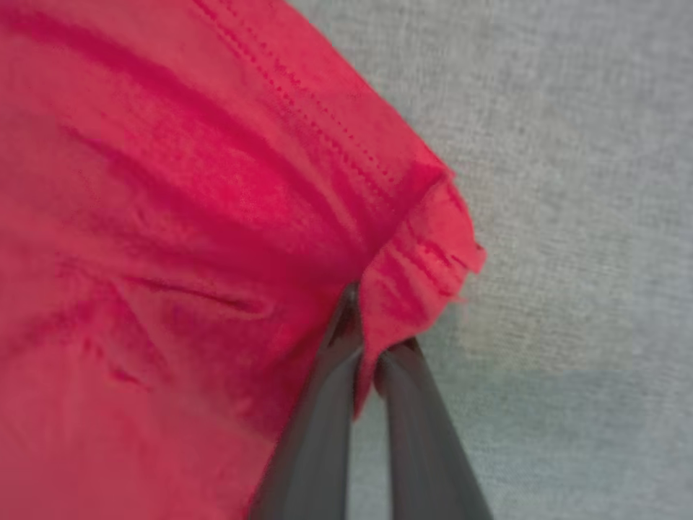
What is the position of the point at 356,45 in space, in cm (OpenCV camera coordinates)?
(0.3, -5.1, 8.4)

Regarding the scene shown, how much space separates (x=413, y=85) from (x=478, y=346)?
0.070 metres

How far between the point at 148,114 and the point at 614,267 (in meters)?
0.124

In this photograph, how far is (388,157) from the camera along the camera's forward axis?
0.284 feet

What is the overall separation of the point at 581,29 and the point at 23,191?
0.477 feet

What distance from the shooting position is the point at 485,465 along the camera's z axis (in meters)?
0.105

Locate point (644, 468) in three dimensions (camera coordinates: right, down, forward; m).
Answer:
(0.092, 0.064, 0.104)

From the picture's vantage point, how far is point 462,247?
3.50 inches

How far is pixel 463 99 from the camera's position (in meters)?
0.085

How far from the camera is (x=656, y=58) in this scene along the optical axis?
8.1 cm

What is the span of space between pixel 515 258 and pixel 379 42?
0.208ft

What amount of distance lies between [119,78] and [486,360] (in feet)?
0.387

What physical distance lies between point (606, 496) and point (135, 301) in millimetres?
152

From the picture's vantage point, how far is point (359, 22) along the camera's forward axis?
83mm

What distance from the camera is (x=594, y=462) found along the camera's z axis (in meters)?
0.104

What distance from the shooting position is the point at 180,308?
0.096 metres

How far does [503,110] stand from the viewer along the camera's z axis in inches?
3.36

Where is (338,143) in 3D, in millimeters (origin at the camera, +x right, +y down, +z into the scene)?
(-2, -28, 85)
